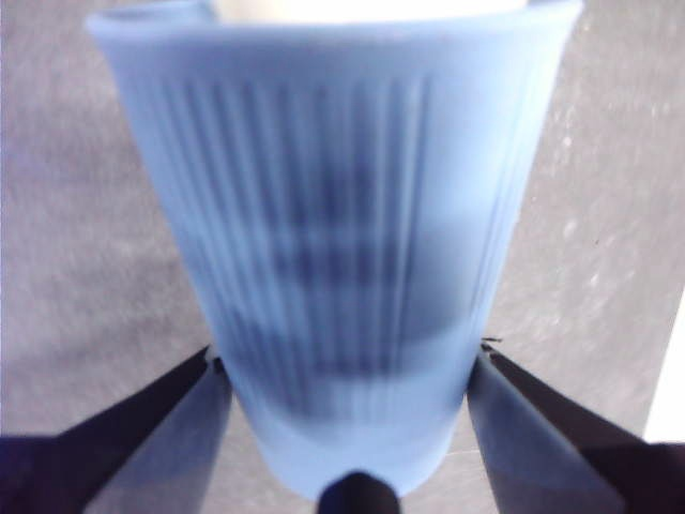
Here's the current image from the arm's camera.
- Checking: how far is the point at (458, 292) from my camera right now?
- ~8.3cm
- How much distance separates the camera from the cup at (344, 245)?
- ~6.7cm
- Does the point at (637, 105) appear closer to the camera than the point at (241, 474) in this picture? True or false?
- False
